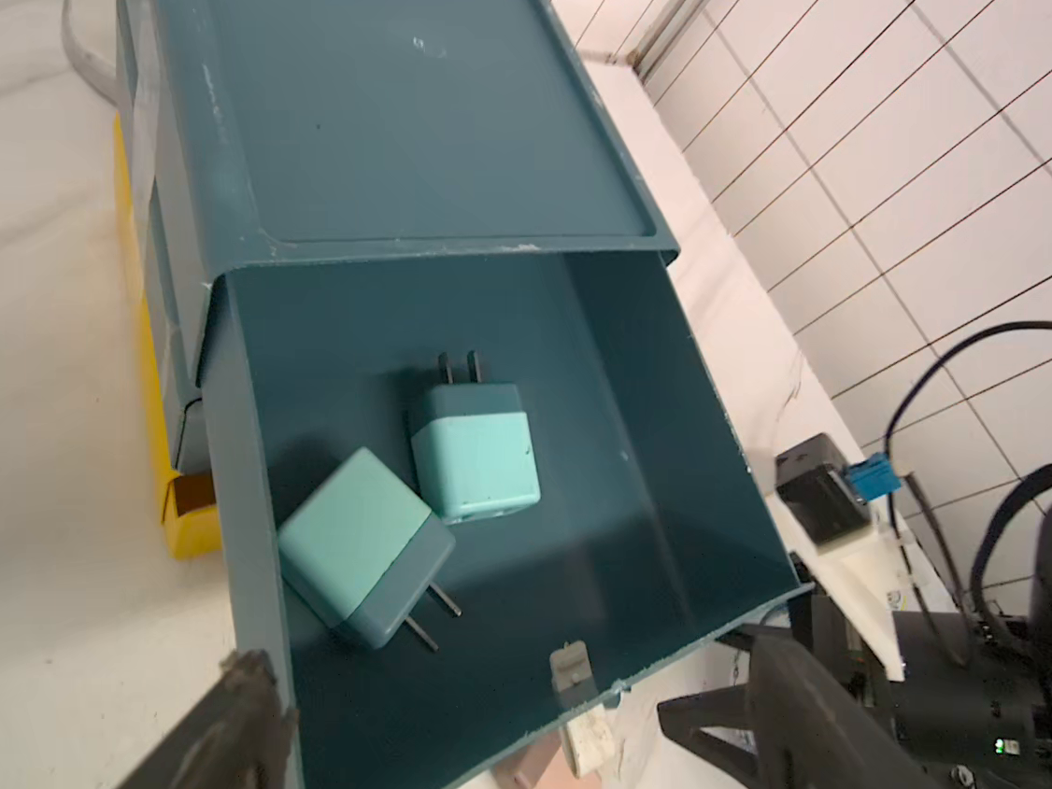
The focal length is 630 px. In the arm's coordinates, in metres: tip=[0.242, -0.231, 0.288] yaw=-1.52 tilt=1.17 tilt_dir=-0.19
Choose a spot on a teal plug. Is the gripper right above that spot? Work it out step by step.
Teal plug: at (471, 426)
Where the gripper would land: (205, 763)
Error right in the picture ≈ 0.040 m
Error up in the picture ≈ 0.087 m
Picture right, in the arm's axes = (cos(yaw), sin(yaw)) = (cos(-1.52), sin(-1.52)) = (0.051, -0.999)
Picture up, in the arm's axes = (-sin(yaw), cos(yaw)) = (0.999, 0.051)
Move = error right × picture right + error up × picture up = 0.040 × (0.051, -0.999) + 0.087 × (0.999, 0.051) = (0.089, -0.036) m
Goal = tip + move = (0.242, -0.231) + (0.089, -0.036) = (0.331, -0.267) m
Distance to move = √(0.089² + (-0.036)²) = 0.096 m
Lined up (within 0.02 m)? 0.096 ≥ 0.02, so no
